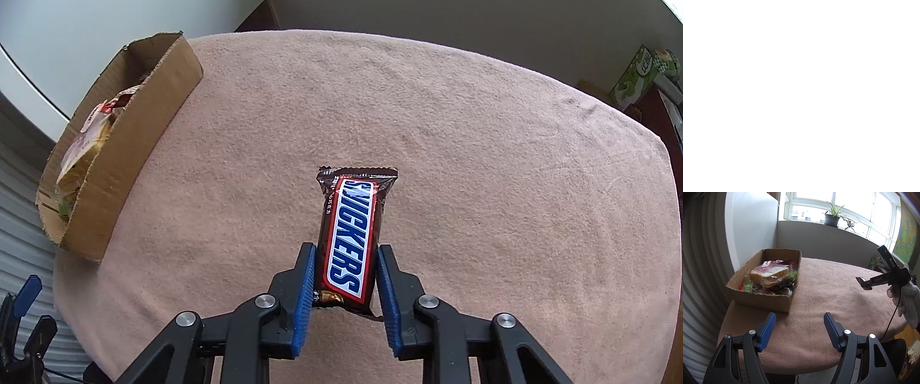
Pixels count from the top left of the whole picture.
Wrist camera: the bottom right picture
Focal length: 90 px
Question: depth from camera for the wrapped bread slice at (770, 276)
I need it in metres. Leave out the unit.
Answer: 0.195

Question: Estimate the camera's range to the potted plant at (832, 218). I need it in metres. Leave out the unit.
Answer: 0.591

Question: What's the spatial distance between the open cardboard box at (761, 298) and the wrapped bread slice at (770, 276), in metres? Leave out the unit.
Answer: 0.058

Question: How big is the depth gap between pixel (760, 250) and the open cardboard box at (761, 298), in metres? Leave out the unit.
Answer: 0.249

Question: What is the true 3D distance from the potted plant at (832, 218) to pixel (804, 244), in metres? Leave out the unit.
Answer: 0.367

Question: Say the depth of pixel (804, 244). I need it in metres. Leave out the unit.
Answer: 0.765

